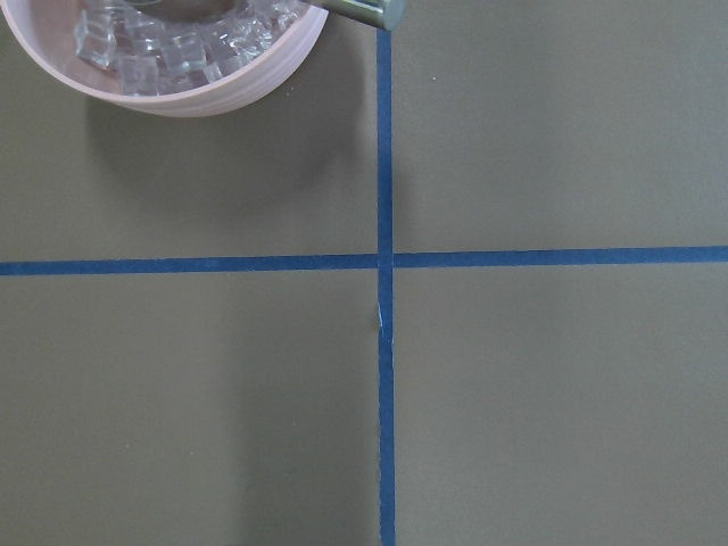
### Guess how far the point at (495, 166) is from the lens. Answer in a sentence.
The estimated depth of the point at (495, 166) from the camera is 35.2 cm.

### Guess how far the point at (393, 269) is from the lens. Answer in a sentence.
The estimated depth of the point at (393, 269) from the camera is 35.3 cm.

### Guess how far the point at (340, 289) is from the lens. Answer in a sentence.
The estimated depth of the point at (340, 289) from the camera is 35.6 cm.

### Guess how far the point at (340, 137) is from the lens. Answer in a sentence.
The estimated depth of the point at (340, 137) from the camera is 36.4 cm.

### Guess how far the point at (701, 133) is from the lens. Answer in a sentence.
The estimated depth of the point at (701, 133) from the camera is 34.0 cm.

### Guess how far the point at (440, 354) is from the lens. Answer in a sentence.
The estimated depth of the point at (440, 354) from the camera is 34.6 cm.

